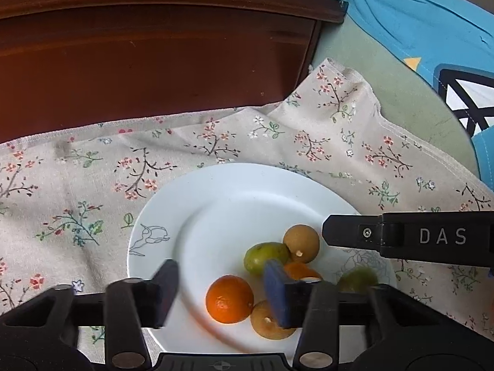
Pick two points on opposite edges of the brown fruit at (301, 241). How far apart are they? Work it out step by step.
Physical size ≈ 2.9 cm
Edge pixels: (294, 225), (311, 260)
Apparent size = √((311 − 294)² + (260 − 225)²) = 39 px
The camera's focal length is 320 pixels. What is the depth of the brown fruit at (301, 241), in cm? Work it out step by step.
Depth = focal length × physical size ÷ apparent size = 320 × 2.9 ÷ 39 = 23.8 cm
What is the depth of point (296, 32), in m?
0.33
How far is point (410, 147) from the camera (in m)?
0.27
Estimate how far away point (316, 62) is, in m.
0.38
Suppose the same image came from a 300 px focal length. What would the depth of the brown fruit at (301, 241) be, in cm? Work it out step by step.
Depth = focal length × physical size ÷ apparent size = 300 × 2.9 ÷ 39 = 22.3 cm
